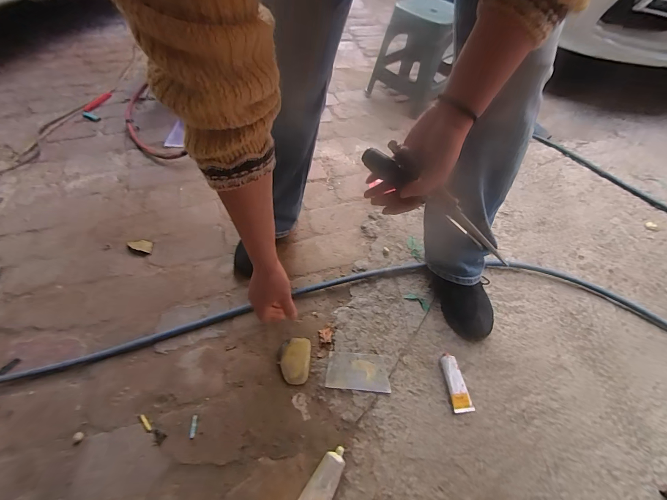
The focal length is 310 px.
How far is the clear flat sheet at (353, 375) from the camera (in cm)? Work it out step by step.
Endpoints: (326, 369), (388, 374)
Physical span ≈ 12.8 cm
Span in pixels = √((388 − 326)² + (374 − 369)²) = 62 px
Distance from the camera = focal length × physical span ÷ span in pixels = 310 × 12.8 ÷ 62 = 64.0 cm
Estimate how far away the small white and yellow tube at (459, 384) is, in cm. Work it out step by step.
Endpoints: (443, 354), (465, 413)
Physical span ≈ 12.3 cm
Span in pixels = √((465 − 443)² + (413 − 354)²) = 63 px
Distance from the camera = focal length × physical span ÷ span in pixels = 310 × 12.3 ÷ 63 = 60.5 cm
